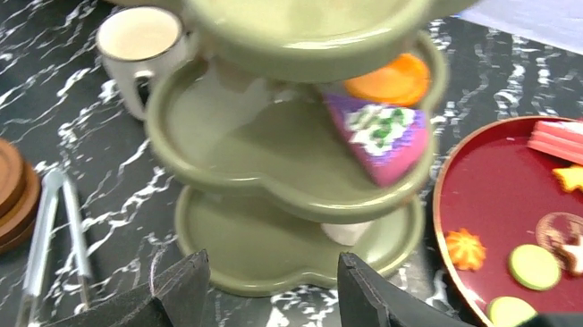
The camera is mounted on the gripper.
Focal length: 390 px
Input: If the aim is to nudge the white mug at (140,43) so it ends up nearer the cake slice at (383,129), should the gripper contact the white mug at (140,43) on its right or left side from the camera's perspective?
Output: left
Input: Turned upside down by a half turn, would the image show the dark-red plate at (502,197) in its left half?
Output: yes
Input: Viewed from the camera, which direction does the cake slice at (383,129) move if it trades places with the white mug at (140,43): left or right?
Output: left
Input: Which side of the frame, right or left, holds the dark-red plate at (502,197)?
Output: right
Input: Suppose the photo is turned upside down. Does the cake slice at (383,129) end up nearer the top than the white mug at (140,43)?
Output: yes
